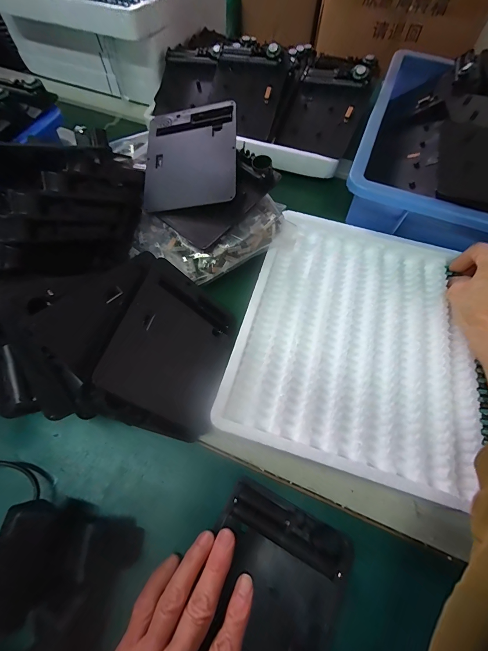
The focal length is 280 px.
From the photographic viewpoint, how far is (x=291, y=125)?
0.451m

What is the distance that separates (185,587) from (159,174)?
395 mm

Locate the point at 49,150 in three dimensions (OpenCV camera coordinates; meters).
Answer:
(-0.190, -0.170, 0.275)

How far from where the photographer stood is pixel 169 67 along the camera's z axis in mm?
469

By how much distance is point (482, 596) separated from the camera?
0.156 meters

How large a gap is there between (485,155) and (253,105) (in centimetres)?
31.7

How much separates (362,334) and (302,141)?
12.72 inches

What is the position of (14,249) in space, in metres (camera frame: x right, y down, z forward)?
(-0.195, -0.065, 0.240)

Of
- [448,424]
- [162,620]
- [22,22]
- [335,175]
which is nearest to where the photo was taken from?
[162,620]

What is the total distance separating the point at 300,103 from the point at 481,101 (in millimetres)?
247

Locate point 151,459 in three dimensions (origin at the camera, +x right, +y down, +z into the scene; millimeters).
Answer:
(-85, 124, 260)

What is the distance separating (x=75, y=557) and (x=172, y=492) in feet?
0.252

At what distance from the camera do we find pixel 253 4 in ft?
4.508

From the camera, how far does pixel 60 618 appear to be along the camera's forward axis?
0.647ft

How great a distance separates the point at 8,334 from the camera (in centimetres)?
20.7

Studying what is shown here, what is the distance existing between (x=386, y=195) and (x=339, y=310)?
0.146 meters

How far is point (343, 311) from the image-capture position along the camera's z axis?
32.3 centimetres

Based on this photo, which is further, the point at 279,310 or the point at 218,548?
the point at 279,310

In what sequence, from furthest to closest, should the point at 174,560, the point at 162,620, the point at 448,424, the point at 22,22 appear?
the point at 22,22 → the point at 448,424 → the point at 174,560 → the point at 162,620

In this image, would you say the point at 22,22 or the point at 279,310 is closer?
the point at 279,310

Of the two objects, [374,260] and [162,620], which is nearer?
[162,620]

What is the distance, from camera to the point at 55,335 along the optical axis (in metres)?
0.210

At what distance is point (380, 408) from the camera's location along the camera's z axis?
0.895 feet
